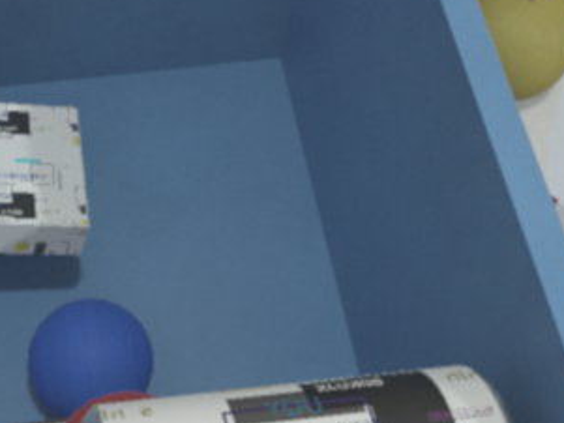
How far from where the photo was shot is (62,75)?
1.909 feet

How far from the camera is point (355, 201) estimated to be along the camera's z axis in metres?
0.49

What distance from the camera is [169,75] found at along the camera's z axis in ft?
1.96

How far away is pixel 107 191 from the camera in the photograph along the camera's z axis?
0.55m

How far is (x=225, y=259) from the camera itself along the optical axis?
544mm

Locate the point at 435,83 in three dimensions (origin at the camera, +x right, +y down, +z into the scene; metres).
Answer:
(0.057, -0.048, 0.379)

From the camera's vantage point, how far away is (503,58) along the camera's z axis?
574 millimetres

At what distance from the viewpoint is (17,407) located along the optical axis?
1.594ft

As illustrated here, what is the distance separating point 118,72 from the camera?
0.59 m

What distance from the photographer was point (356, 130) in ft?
1.57
